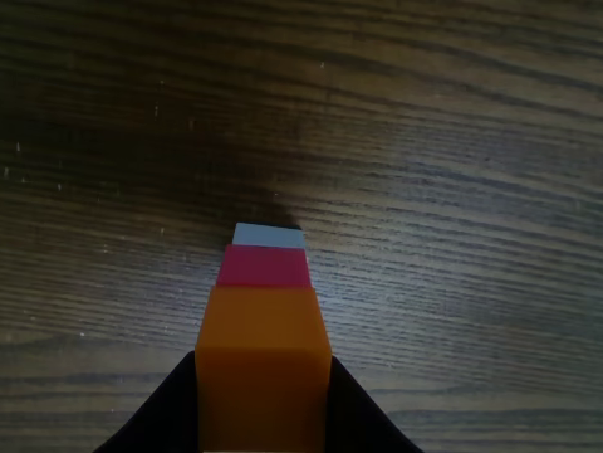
1. Give the depth of the spot at x=87, y=269 relative to the camera. Give it in centimetres.
15.6
2. Can you tell if the spot at x=575, y=395 is closer to the camera than the spot at x=266, y=78? True or false?
false
3. I need to know if the spot at x=475, y=156 is closer than 20 cm to the camera. True or false?
true
4. Quick one: depth of the spot at x=332, y=110? Give it in centimetres.
14.5
5. What is the depth value of the spot at x=575, y=82? Give it in centimetres.
15.0
